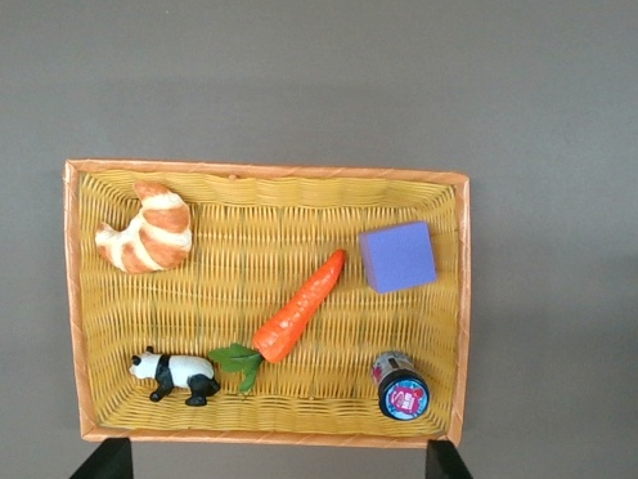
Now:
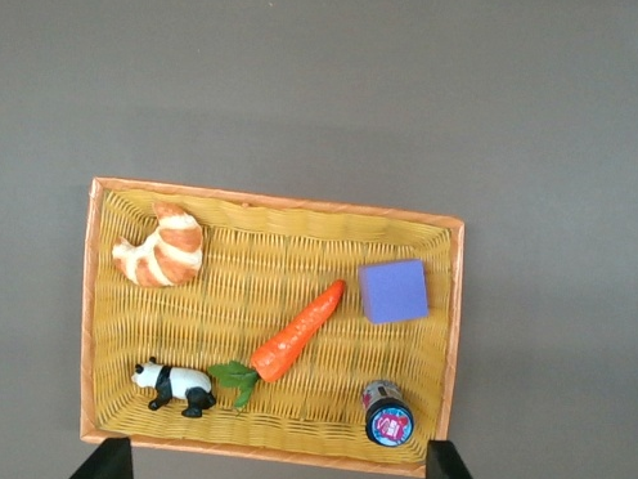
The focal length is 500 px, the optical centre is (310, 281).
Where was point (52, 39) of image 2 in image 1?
[4, 10]
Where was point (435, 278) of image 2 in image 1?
[441, 240]
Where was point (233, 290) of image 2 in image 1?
[228, 269]
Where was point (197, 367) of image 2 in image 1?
[197, 353]
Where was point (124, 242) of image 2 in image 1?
[106, 228]
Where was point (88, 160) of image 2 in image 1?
[59, 142]
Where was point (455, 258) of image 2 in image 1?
[462, 216]
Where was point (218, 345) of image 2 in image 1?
[217, 329]
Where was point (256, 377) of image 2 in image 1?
[260, 359]
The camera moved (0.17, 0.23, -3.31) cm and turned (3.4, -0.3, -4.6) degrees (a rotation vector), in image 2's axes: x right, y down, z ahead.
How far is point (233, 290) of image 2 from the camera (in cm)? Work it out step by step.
Same point in image 1: (228, 269)
Lens distortion: small
Corrected for the turn = (228, 269) rotated by (-3.4, 0.3, 4.6) degrees = (231, 292)
Parallax in x = 231 - 233 = -2 px, too small to triangulate
Depth by eye ~ 58.4 cm
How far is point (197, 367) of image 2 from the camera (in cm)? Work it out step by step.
Same point in image 1: (197, 353)
Lens distortion: small
Corrected for the turn = (197, 353) rotated by (-3.4, 0.3, 4.6) degrees = (192, 374)
Parallax in y = 374 - 367 = 7 px, too small to triangulate
Depth by eye ~ 58.9 cm
